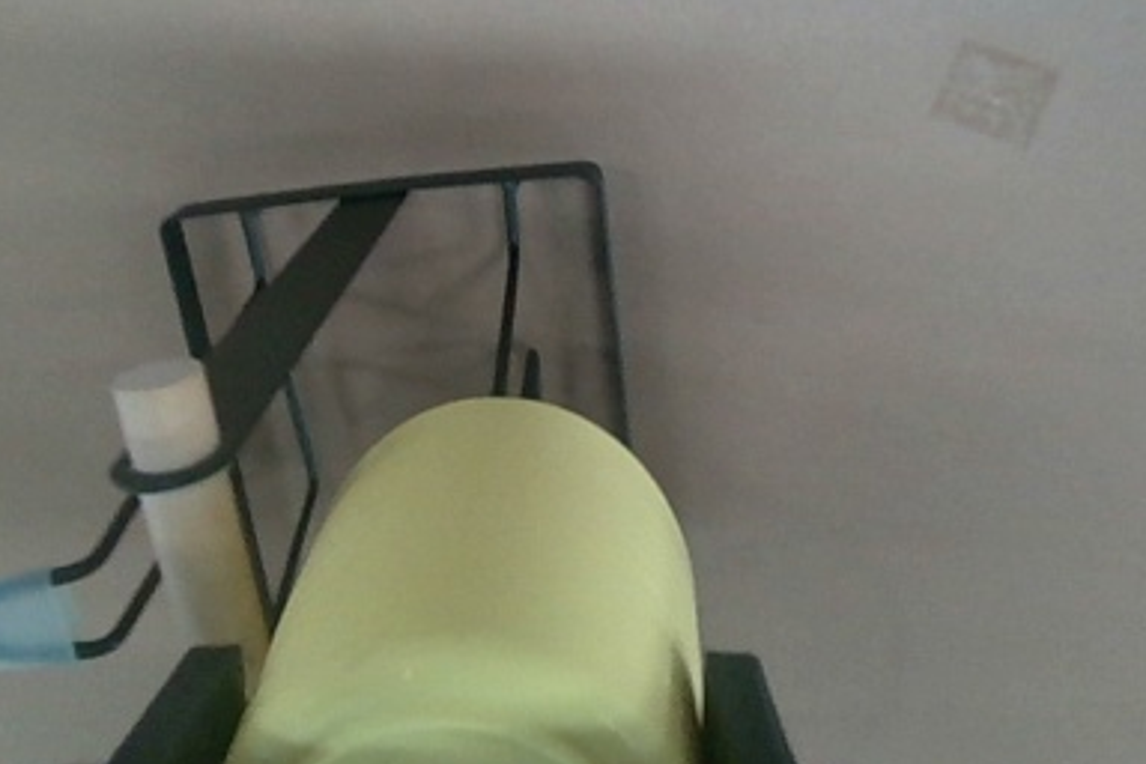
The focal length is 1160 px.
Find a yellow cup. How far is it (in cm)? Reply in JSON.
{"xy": [464, 711], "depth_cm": 12.4}
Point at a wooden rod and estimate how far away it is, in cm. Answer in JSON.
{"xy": [192, 505], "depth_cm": 17.8}
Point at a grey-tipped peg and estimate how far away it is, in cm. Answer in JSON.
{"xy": [10, 619], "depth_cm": 21.6}
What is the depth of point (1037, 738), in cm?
39.2
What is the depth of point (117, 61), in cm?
33.7
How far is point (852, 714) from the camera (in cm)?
39.4
